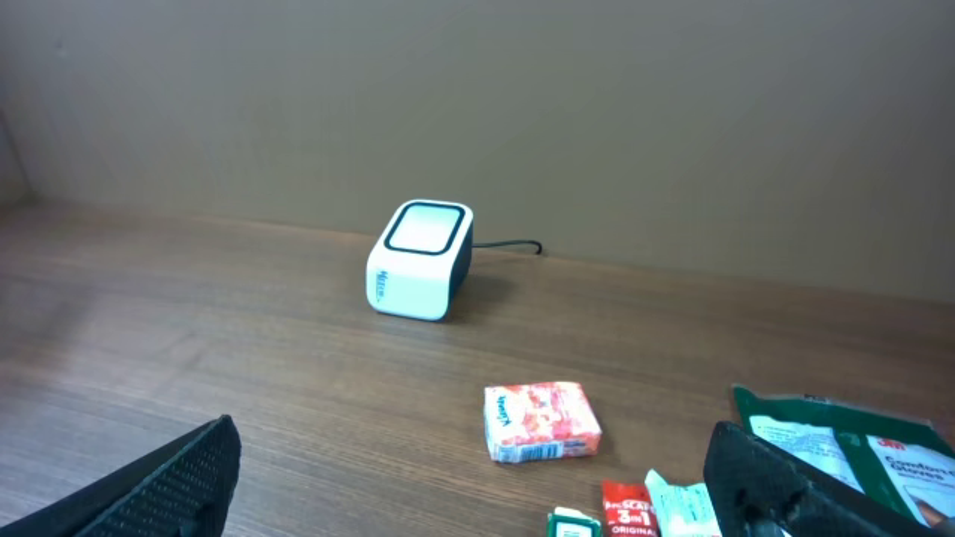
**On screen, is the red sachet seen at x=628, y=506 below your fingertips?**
Yes.

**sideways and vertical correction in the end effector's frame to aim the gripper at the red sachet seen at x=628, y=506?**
Right: 3.7 inches, down: 7.1 inches.

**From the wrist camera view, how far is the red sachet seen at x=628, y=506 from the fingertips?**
9.6 inches.

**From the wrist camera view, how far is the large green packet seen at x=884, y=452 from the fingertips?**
14.5 inches.

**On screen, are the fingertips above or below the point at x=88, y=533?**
Above.

